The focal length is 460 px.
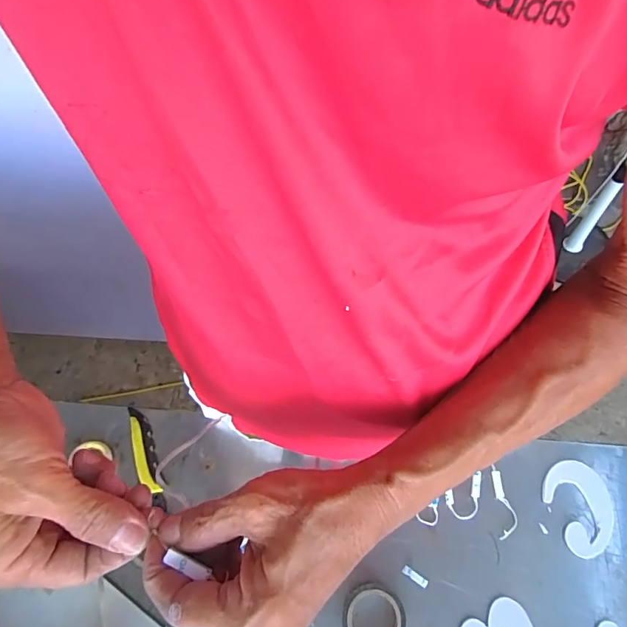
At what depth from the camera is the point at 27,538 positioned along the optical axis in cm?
23.4

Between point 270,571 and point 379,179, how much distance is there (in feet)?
0.628

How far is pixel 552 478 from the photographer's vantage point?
0.445m

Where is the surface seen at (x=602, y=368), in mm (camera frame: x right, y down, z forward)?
(177, 34, 263)

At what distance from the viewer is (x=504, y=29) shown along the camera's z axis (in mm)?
146

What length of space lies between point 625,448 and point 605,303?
0.292 m

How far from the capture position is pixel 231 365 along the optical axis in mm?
287

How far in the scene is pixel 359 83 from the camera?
0.168 metres

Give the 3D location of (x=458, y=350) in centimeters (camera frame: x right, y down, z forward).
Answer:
(8.9, 2.3, 27.0)

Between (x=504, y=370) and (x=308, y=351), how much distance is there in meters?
0.125

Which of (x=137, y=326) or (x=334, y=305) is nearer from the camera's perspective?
(x=334, y=305)

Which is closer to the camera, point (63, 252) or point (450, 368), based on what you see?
point (450, 368)

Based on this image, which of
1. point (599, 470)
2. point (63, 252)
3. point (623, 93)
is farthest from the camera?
point (63, 252)

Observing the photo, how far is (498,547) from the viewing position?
0.425 m

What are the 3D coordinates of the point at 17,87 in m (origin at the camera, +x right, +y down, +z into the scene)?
(-0.682, -0.522, 1.152)

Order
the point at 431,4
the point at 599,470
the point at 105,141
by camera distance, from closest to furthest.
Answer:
the point at 431,4 → the point at 105,141 → the point at 599,470

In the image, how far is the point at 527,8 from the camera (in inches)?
5.56

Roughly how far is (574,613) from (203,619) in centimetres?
36.5

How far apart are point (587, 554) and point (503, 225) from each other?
1.173 ft

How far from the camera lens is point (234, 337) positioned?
0.270 m

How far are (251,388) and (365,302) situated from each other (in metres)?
0.107

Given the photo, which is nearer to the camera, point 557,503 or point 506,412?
point 506,412

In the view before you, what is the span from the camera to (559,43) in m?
0.152
